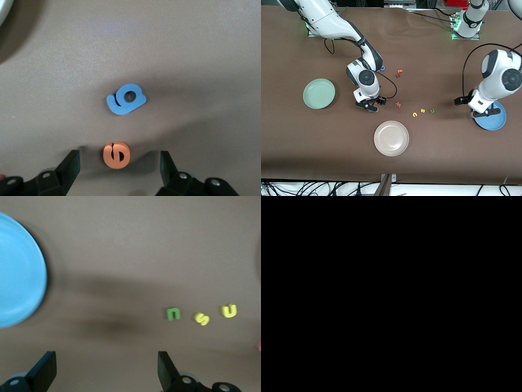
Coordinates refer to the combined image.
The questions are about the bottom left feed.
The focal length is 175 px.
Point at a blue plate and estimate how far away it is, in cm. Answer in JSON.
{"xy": [4, 269], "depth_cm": 30.5}
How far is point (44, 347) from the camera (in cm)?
34.4
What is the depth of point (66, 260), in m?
0.31
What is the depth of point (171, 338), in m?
0.35
